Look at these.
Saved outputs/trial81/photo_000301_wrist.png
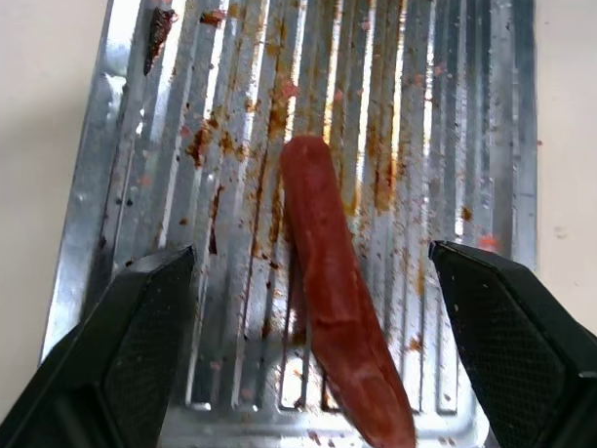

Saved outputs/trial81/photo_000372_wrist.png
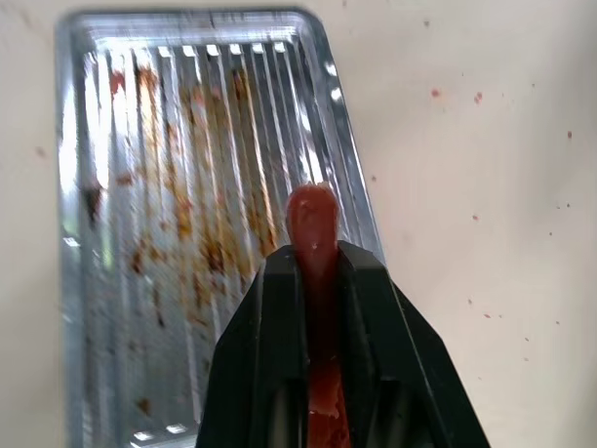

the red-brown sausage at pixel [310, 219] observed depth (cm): 8
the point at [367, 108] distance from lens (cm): 22
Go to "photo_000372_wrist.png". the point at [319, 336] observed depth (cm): 8
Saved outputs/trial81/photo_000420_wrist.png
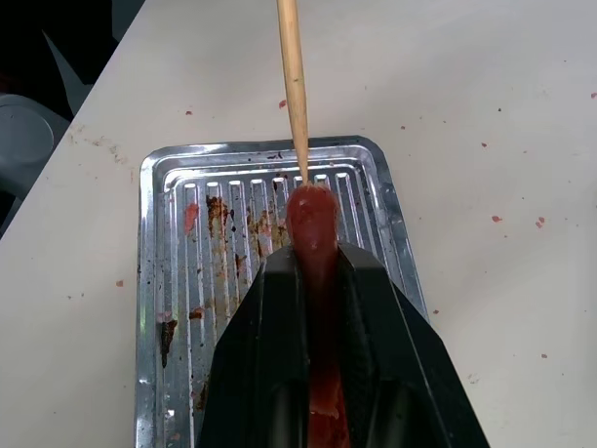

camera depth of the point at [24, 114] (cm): 34
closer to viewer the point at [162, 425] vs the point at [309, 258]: point at [309, 258]
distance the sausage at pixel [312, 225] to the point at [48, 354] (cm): 15
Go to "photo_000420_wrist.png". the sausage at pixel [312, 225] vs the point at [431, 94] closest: sausage at pixel [312, 225]
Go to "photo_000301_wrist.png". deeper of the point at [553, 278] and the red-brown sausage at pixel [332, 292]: point at [553, 278]
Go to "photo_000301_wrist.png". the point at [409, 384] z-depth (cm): 13
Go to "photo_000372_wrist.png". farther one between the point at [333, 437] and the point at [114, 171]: point at [114, 171]
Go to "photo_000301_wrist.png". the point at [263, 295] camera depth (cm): 13
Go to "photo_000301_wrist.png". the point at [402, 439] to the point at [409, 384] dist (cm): 2
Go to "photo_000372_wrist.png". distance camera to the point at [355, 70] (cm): 22
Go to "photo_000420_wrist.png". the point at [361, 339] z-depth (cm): 6
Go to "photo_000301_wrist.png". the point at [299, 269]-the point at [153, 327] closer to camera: point at [153, 327]
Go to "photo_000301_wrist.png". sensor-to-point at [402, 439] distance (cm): 12
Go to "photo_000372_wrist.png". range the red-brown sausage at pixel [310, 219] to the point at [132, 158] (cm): 12
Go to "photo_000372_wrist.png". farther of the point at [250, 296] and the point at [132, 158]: point at [132, 158]
